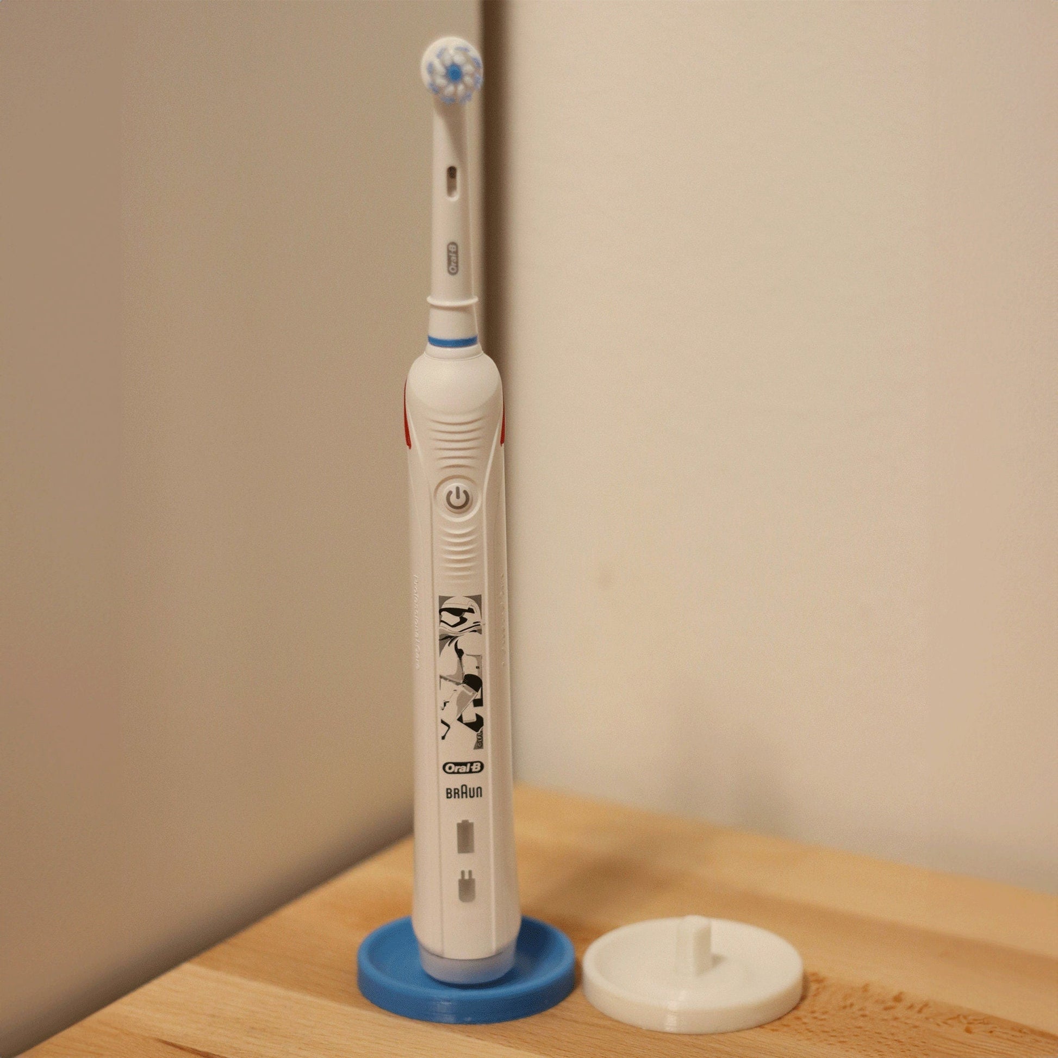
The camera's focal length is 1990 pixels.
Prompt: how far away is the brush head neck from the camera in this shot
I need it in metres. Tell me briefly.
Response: 0.499 meters from the camera.

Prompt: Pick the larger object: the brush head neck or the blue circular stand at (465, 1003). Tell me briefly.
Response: Larger one: the brush head neck.

